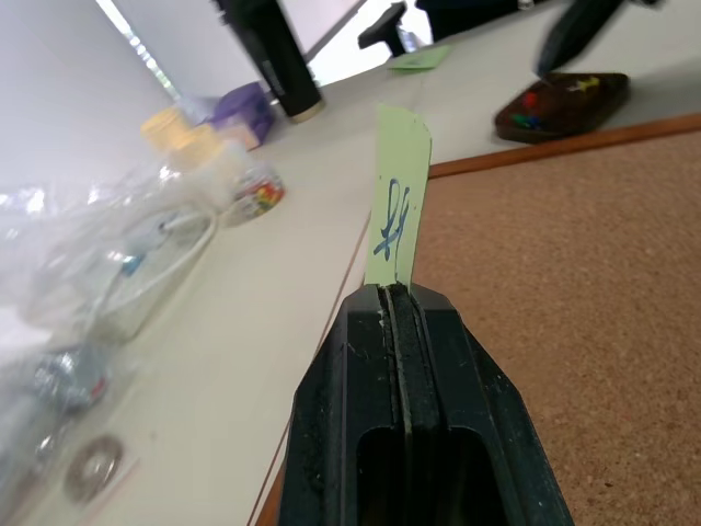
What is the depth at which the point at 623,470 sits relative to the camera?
0.530 feet

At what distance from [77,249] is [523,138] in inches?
16.13

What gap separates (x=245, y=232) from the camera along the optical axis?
473 mm

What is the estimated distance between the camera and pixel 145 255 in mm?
430

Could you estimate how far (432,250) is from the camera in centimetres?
30.6

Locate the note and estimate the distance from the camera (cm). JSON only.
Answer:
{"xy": [397, 197], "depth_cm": 10.6}

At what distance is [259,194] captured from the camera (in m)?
0.49

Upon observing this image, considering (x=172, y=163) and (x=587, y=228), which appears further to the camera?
(x=172, y=163)

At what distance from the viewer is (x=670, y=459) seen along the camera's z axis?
0.516ft

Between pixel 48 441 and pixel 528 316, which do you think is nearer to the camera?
pixel 528 316

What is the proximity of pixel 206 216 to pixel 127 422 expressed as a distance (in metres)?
0.25

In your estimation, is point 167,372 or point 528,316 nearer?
point 528,316

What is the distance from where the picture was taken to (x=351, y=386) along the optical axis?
62 millimetres

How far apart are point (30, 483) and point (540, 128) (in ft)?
1.53

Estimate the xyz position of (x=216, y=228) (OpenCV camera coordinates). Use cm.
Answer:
(-15.7, -4.2, 50.6)

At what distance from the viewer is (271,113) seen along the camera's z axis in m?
0.72

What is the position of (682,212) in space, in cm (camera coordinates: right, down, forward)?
(18.3, -2.9, 23.3)

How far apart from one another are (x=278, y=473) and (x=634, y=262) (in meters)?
0.22
